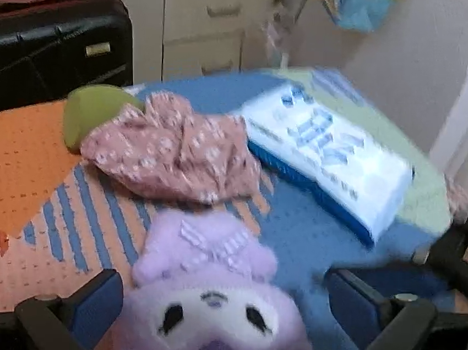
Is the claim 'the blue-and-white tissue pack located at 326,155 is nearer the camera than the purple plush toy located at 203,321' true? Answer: No.
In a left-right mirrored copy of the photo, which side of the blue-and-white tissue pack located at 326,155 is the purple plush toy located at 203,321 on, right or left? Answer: Right.
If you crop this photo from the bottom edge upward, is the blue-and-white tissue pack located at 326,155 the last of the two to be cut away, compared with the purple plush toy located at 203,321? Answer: Yes.
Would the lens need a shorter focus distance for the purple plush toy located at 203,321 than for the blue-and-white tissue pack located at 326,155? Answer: Yes.
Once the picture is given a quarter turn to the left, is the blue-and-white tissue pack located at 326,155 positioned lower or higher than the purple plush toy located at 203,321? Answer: Higher.
